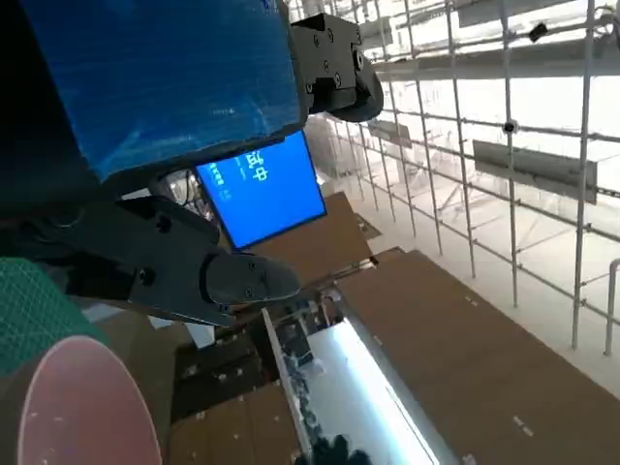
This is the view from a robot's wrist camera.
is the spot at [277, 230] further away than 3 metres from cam No
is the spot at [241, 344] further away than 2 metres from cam Yes
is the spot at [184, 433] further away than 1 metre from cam Yes
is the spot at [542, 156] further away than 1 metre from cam Yes
